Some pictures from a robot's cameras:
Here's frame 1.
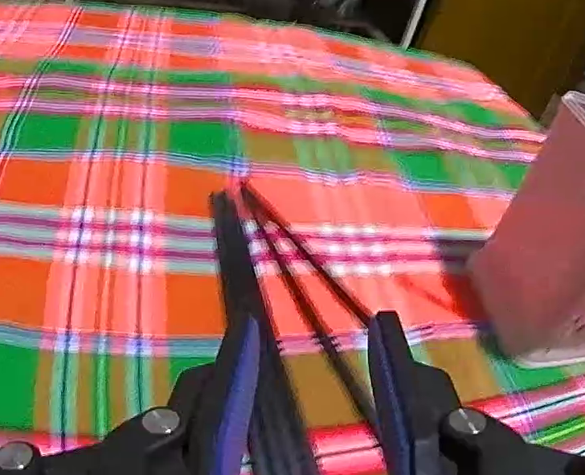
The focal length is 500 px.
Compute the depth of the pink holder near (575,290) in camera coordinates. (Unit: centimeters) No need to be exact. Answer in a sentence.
The estimated depth of the pink holder near (575,290) from the camera is 24 centimeters.
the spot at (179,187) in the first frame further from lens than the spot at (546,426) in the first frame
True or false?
True.
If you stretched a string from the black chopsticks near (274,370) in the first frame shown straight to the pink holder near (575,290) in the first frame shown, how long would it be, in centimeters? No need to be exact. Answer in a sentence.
Measured point to point, the black chopsticks near (274,370) in the first frame shown and the pink holder near (575,290) in the first frame shown are 17 centimeters apart.
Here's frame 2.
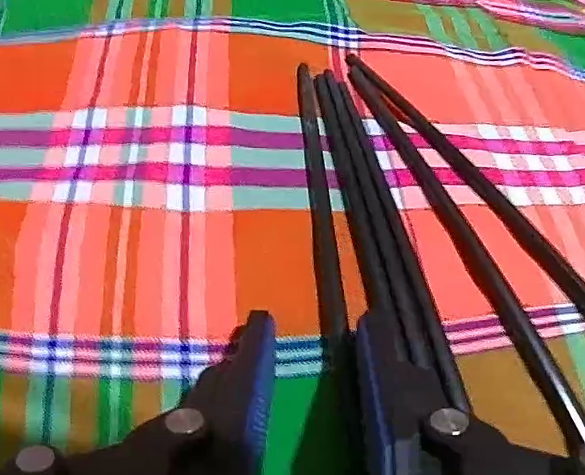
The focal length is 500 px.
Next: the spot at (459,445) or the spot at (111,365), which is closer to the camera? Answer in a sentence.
Of the spot at (111,365) and the spot at (459,445), the one nearer the lens is the spot at (459,445).
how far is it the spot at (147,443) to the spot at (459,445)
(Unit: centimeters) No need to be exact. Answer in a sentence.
In the real scene, the spot at (147,443) and the spot at (459,445) are separated by 5 centimeters, point to point.
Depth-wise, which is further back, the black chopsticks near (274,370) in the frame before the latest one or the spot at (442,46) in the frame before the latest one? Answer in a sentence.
Of the black chopsticks near (274,370) in the frame before the latest one and the spot at (442,46) in the frame before the latest one, the more remote from the camera is the spot at (442,46) in the frame before the latest one.
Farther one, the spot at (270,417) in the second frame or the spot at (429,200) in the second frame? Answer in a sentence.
Of the spot at (270,417) in the second frame and the spot at (429,200) in the second frame, the one farther from the camera is the spot at (429,200) in the second frame.
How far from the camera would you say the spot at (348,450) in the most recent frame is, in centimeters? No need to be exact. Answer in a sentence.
The photo places the spot at (348,450) in the most recent frame at a depth of 11 centimeters.
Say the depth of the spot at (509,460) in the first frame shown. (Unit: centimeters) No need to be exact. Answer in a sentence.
From where the picture was taken, the spot at (509,460) in the first frame shown is about 7 centimeters away.
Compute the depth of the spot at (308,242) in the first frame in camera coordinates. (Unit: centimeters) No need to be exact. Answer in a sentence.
In camera coordinates, the spot at (308,242) in the first frame has a depth of 31 centimeters.
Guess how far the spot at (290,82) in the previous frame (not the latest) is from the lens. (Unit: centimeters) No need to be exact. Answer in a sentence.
The spot at (290,82) in the previous frame (not the latest) has a depth from the camera of 44 centimeters.
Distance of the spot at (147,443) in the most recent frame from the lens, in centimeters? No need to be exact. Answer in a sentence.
From the lens, the spot at (147,443) in the most recent frame is about 8 centimeters away.
